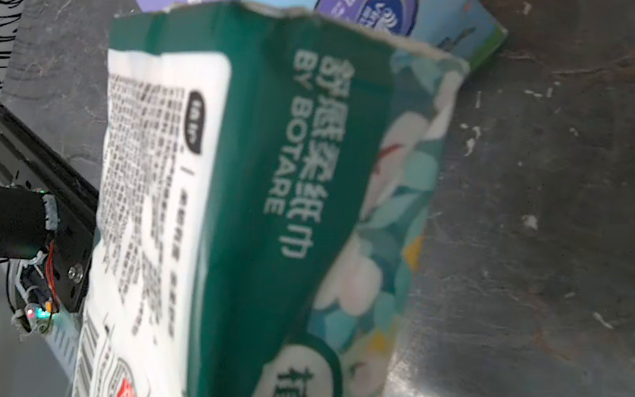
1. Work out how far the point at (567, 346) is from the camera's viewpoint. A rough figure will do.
Approximately 22 centimeters.
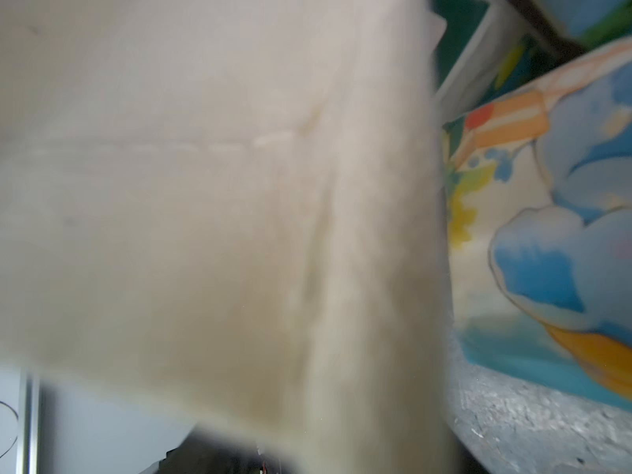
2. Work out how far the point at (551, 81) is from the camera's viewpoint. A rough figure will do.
Approximately 7 centimeters.
